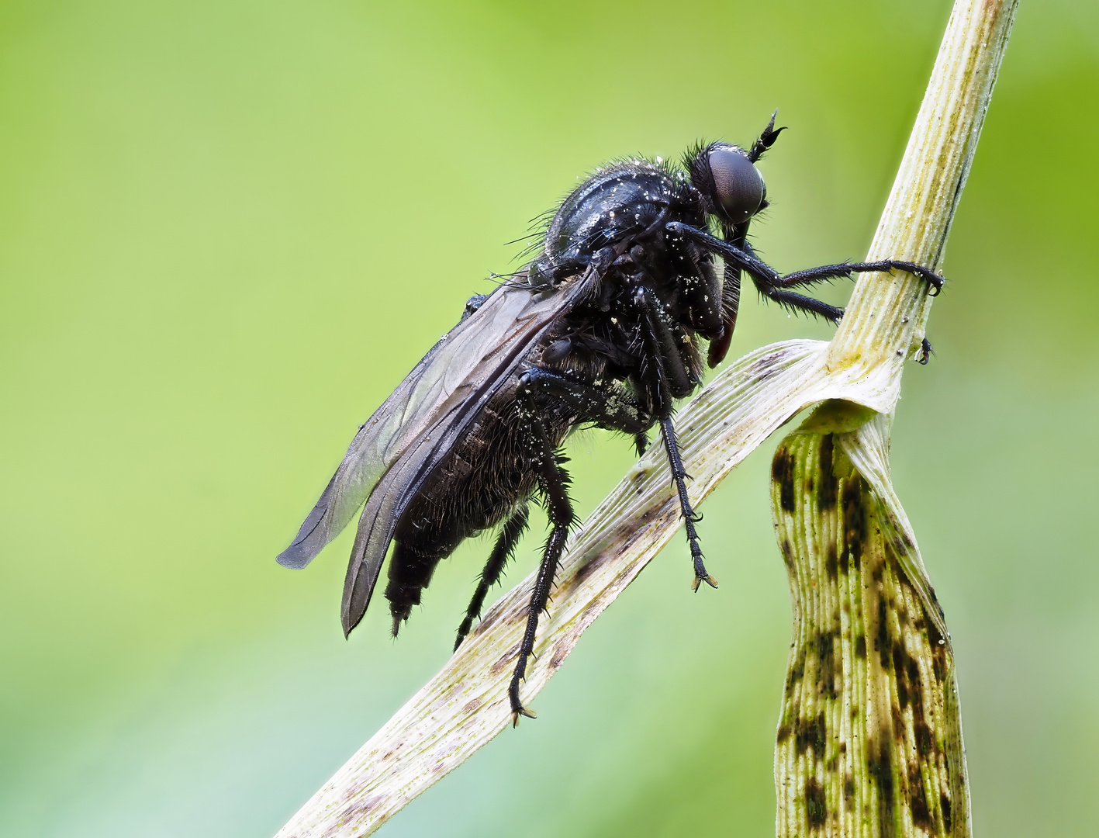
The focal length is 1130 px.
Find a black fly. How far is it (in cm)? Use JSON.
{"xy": [558, 375], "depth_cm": 2.1}
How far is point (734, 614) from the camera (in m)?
0.02
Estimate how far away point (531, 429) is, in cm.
2.1
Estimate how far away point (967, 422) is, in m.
0.02
